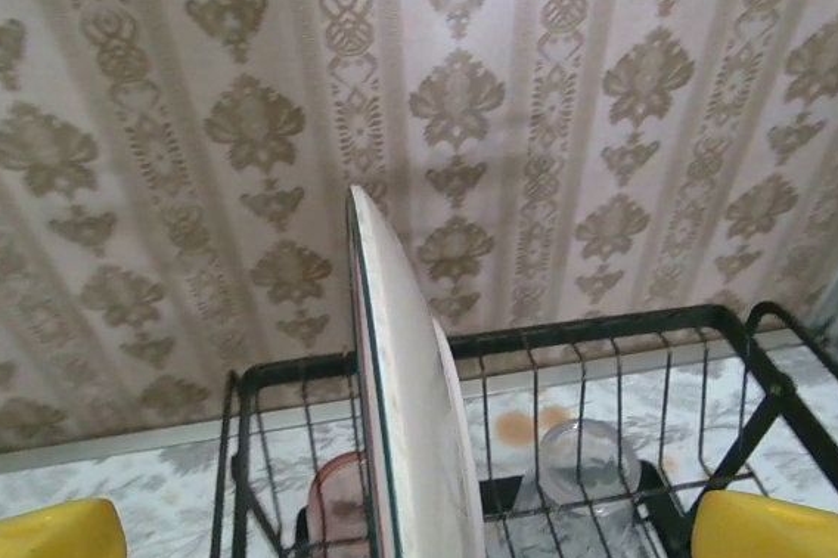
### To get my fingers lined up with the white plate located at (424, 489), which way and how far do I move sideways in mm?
Right 3 mm

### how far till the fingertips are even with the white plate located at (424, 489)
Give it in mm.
14 mm

